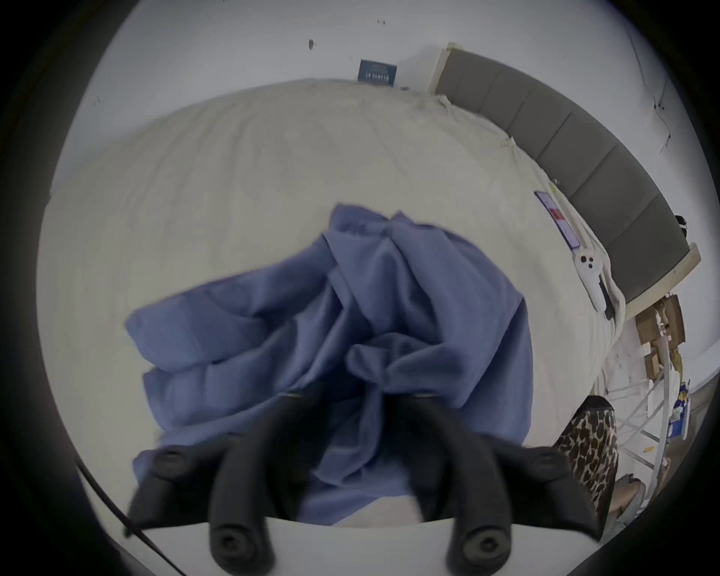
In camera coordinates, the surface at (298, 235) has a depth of 19.2cm.
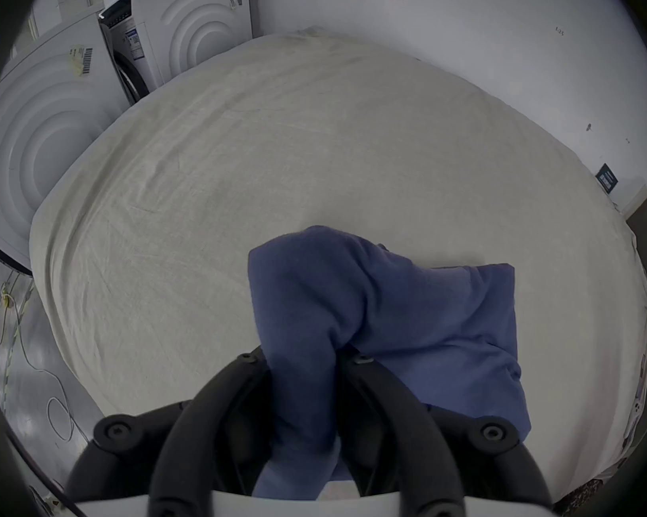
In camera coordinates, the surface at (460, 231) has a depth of 21.7cm.
